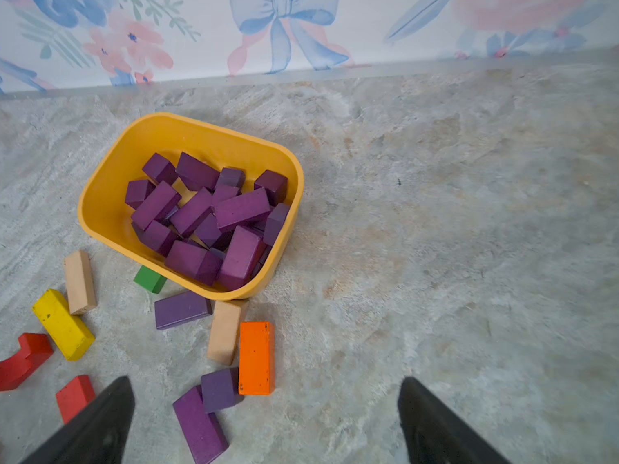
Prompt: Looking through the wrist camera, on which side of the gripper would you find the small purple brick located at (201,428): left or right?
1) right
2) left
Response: 2

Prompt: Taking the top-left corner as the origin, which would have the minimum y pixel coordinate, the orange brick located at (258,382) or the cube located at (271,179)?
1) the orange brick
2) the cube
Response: 2

